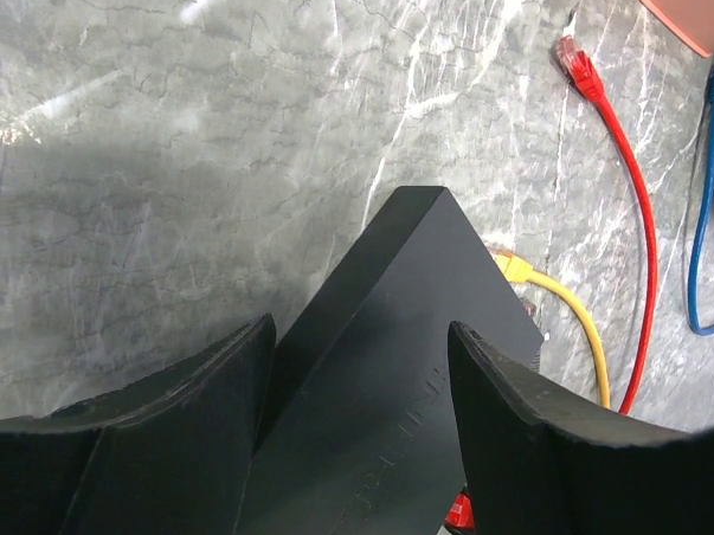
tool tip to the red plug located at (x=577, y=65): 187 millimeters.
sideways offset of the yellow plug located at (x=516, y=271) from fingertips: 74 millimeters right.
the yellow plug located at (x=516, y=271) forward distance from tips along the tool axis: 68 millimeters.
